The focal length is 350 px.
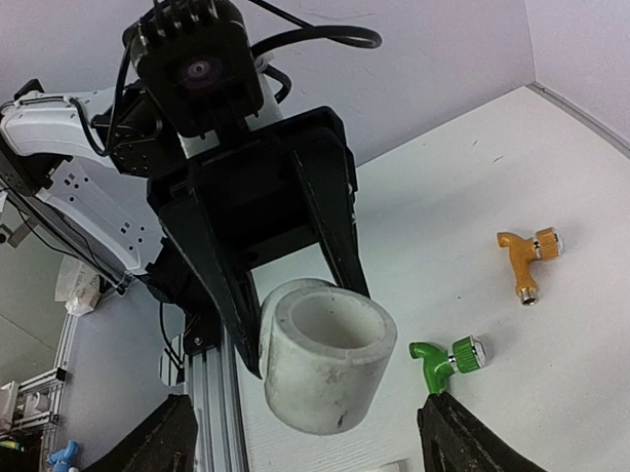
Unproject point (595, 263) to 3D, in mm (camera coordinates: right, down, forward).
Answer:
(354, 34, 349)

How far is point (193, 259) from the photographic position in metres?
0.14

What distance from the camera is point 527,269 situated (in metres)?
0.38

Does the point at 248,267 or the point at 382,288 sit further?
the point at 382,288

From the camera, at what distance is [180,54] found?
93 mm

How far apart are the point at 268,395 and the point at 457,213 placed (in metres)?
0.47

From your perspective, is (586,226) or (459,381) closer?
(459,381)

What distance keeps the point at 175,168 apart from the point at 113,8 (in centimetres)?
46.3

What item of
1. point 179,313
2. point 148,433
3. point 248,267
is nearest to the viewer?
point 148,433

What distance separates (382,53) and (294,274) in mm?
405

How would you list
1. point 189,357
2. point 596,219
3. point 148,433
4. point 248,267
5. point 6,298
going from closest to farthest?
1. point 148,433
2. point 248,267
3. point 596,219
4. point 189,357
5. point 6,298

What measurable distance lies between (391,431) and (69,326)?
0.86 metres

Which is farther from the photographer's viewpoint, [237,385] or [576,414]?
[237,385]

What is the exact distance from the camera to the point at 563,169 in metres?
0.45

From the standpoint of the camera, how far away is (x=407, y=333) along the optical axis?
420 millimetres

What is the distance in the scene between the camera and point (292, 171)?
161 millimetres

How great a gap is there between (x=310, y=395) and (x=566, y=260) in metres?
0.43

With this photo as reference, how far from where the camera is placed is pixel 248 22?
1.562 ft

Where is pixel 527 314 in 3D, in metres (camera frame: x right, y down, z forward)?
(0.252, 0.092, 0.360)

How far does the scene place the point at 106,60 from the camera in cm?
45.3

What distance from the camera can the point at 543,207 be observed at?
0.43 meters

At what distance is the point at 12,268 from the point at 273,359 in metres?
1.73

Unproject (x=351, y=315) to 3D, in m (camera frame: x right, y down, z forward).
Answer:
(0.011, 0.024, 0.103)
